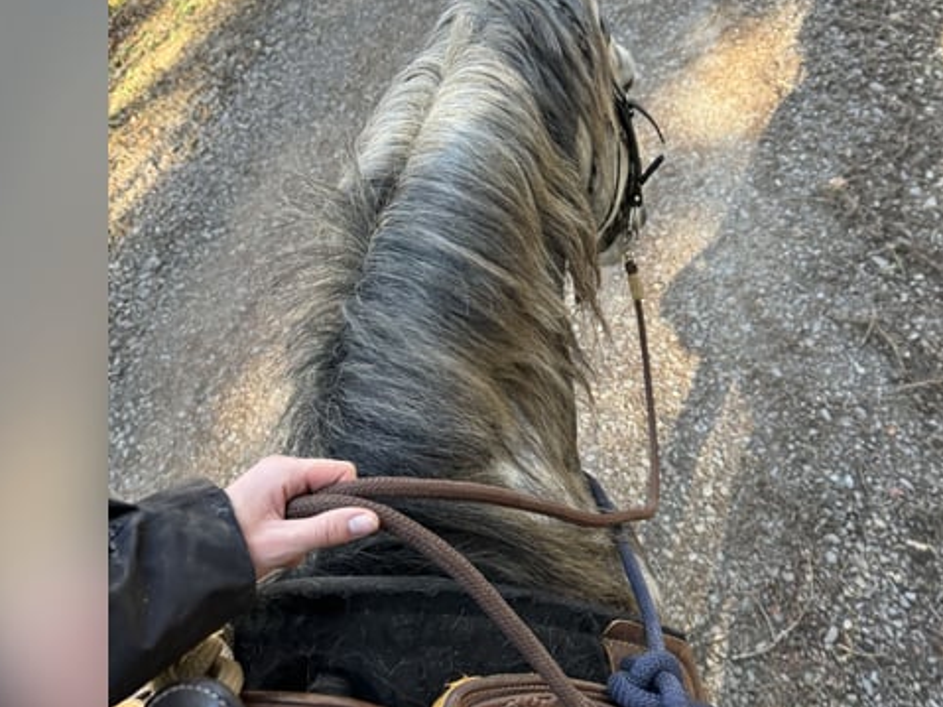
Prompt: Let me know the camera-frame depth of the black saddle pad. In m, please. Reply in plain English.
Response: I'd say 1.07 meters.

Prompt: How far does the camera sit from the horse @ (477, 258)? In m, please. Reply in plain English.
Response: It's 1.34 meters away.

